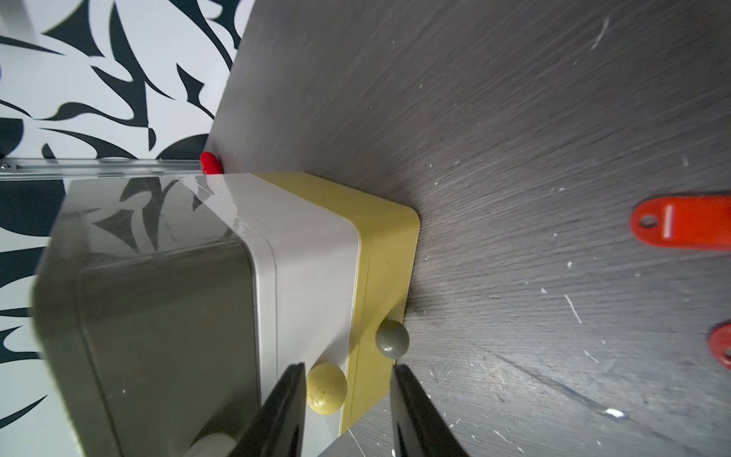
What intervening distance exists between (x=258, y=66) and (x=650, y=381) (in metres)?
0.512

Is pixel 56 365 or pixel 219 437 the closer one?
pixel 56 365

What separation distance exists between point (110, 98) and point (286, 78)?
0.390 meters

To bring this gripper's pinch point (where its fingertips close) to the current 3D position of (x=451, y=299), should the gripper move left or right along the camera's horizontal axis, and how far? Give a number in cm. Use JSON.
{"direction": "right", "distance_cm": 8.0}

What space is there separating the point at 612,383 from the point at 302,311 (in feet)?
0.589

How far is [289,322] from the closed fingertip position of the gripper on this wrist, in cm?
5.9

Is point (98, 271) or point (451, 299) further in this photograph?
point (451, 299)

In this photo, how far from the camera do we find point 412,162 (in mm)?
219

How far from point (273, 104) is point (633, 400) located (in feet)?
1.484

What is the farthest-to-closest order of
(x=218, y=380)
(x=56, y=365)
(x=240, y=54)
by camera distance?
(x=240, y=54) → (x=218, y=380) → (x=56, y=365)

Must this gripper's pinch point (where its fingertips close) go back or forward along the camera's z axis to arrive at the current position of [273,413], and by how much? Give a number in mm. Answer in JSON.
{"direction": "back", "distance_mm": 20}

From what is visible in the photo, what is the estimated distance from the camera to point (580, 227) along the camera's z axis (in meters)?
0.144

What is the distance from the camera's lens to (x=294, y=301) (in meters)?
0.141

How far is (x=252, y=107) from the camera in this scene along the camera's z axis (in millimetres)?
444

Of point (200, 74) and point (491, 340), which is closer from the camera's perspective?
point (491, 340)

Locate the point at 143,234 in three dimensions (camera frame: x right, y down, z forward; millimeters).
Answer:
(-105, 2, 128)

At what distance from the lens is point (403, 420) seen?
0.264 feet

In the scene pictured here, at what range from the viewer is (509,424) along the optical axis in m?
0.192

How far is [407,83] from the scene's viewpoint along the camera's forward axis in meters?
0.211

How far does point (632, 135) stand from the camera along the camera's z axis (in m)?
0.124

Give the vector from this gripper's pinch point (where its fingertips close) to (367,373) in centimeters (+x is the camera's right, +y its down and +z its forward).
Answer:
(1.2, 6.7, 13.0)

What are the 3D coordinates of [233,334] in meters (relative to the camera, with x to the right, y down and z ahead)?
(-0.057, 0.046, 0.121)

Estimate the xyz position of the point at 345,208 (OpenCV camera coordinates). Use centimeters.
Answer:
(-0.6, -1.6, 20.2)

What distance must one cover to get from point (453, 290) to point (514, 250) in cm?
5.7

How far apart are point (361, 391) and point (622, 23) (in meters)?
0.277

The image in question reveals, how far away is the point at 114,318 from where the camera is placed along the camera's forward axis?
0.089 metres

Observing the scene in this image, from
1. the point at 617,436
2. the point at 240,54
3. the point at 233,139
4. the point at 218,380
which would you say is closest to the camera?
the point at 218,380
